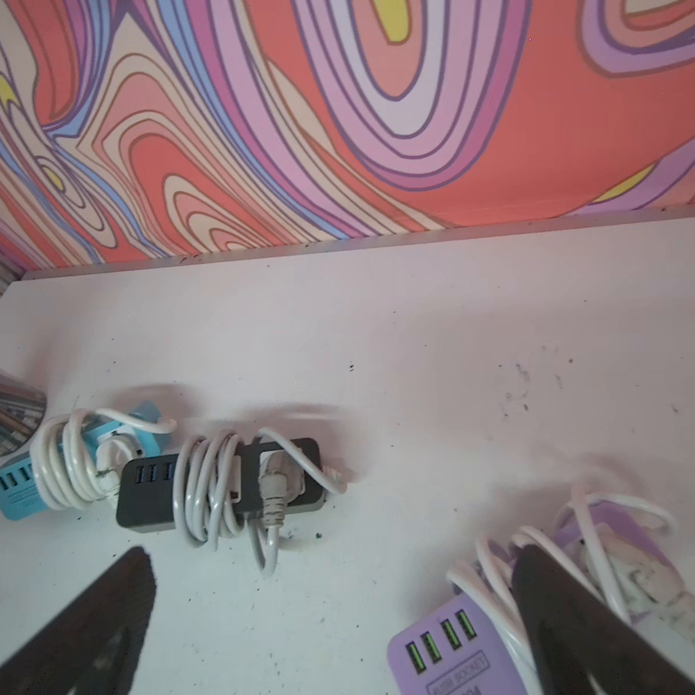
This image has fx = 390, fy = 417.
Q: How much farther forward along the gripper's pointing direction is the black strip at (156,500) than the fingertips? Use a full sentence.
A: The approach depth from the fingertips to the black strip at (156,500) is about 156 millimeters.
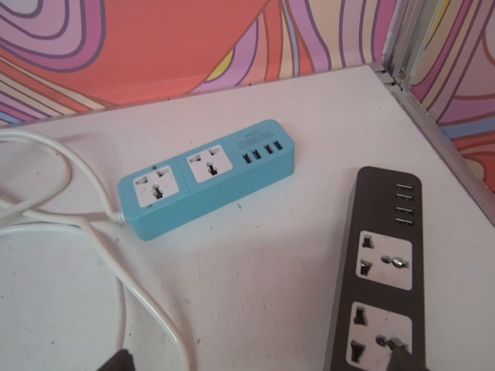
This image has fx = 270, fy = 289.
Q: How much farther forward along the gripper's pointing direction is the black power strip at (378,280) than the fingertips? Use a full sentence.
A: The approach depth from the fingertips to the black power strip at (378,280) is about 83 millimeters.
